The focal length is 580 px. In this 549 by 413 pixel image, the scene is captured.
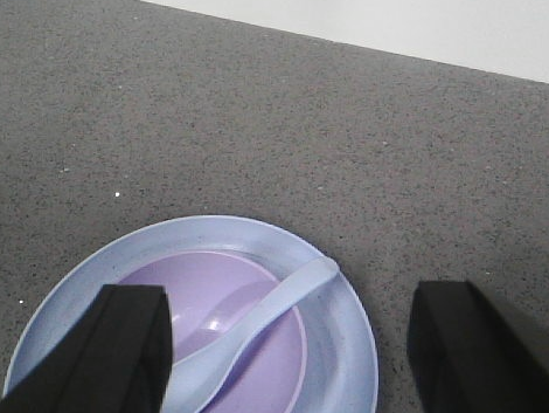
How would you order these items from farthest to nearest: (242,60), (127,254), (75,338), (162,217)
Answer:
(242,60) → (162,217) → (127,254) → (75,338)

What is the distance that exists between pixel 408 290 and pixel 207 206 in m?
0.176

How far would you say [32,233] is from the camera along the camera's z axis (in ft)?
1.549

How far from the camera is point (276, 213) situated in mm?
478

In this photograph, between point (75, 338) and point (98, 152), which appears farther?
point (98, 152)

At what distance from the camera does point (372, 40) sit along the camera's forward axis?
621 millimetres

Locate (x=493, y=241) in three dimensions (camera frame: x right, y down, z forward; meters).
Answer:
(0.171, 0.027, 0.453)

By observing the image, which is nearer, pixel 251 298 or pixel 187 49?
pixel 251 298

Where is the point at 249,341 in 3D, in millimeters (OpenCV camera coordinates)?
(-15, 79, 350)

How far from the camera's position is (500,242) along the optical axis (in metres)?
0.452

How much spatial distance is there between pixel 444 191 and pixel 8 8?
0.559 meters

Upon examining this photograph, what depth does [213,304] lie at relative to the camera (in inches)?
15.65

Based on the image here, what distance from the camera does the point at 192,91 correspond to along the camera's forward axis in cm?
58.7

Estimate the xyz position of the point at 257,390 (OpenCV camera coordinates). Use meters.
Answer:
(-0.010, 0.114, 0.369)

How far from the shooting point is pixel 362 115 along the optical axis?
554 mm

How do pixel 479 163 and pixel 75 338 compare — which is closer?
pixel 75 338

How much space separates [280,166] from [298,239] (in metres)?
0.108

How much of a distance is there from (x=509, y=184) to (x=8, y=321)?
1.334ft

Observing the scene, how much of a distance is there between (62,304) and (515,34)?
1.547ft

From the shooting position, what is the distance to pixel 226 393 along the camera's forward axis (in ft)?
1.225

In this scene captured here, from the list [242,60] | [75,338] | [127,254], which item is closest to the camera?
[75,338]

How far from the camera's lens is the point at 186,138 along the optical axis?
0.541 metres

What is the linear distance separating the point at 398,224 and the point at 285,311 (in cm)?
15.7
